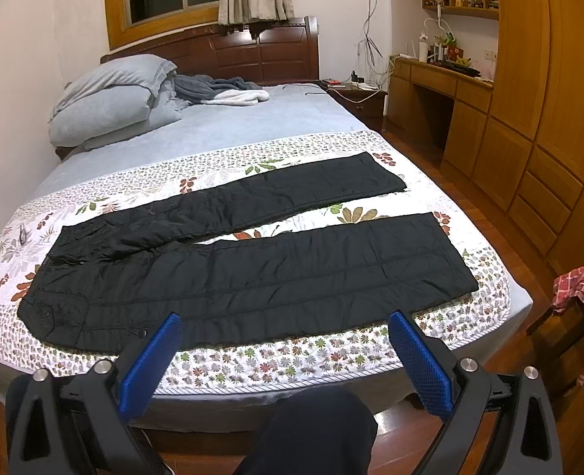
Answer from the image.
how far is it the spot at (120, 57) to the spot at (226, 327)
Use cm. 231.1
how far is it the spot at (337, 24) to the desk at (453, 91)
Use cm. 109.7
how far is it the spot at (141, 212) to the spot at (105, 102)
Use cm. 90.8
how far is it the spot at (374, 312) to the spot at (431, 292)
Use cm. 10.1
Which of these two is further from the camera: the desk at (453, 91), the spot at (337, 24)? spot at (337, 24)
